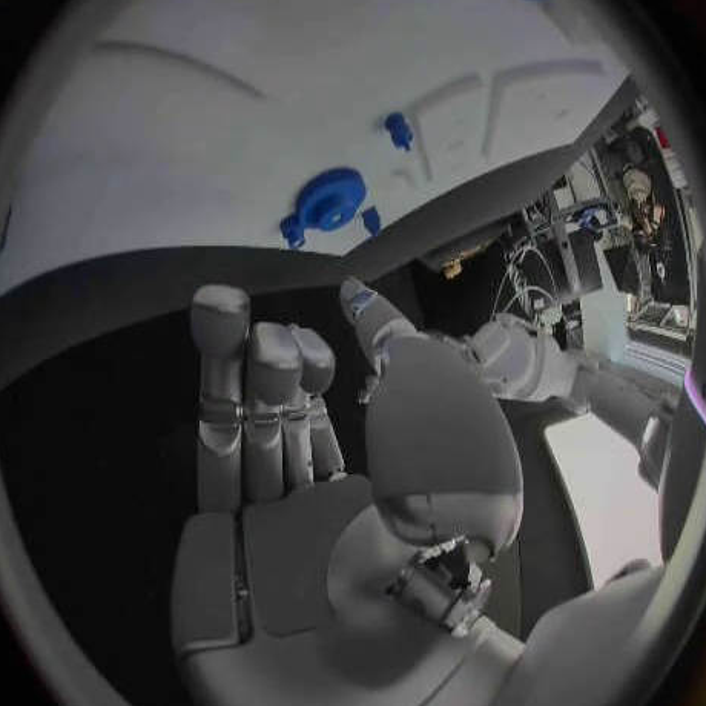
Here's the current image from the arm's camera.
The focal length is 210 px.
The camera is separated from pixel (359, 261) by 0.426m.
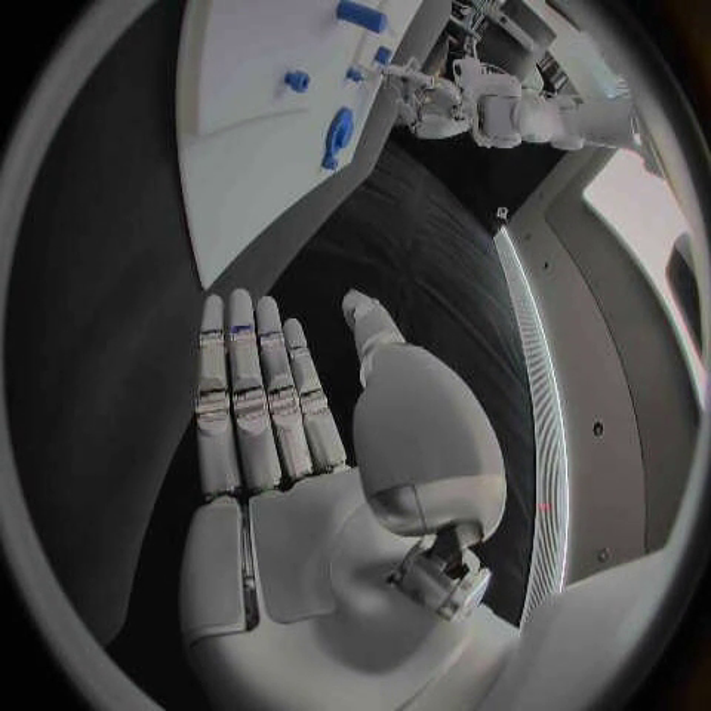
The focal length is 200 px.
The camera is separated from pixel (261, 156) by 0.128m.
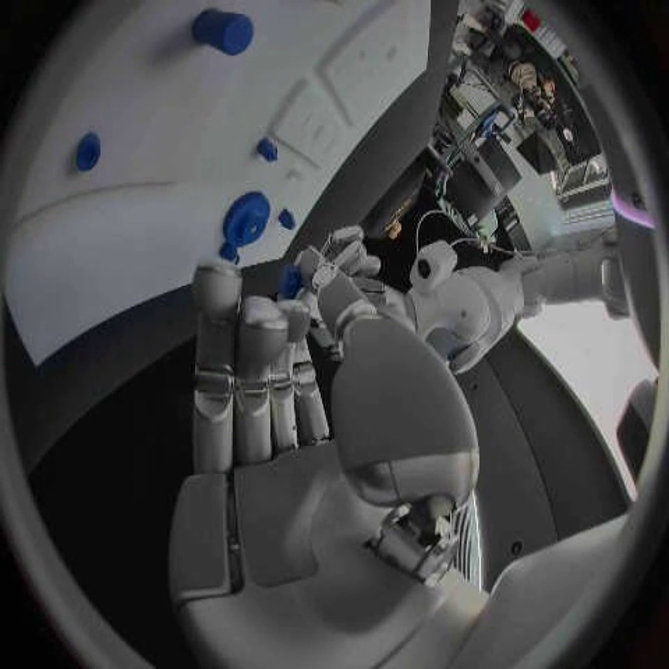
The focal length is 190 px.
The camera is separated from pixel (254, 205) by 0.173m.
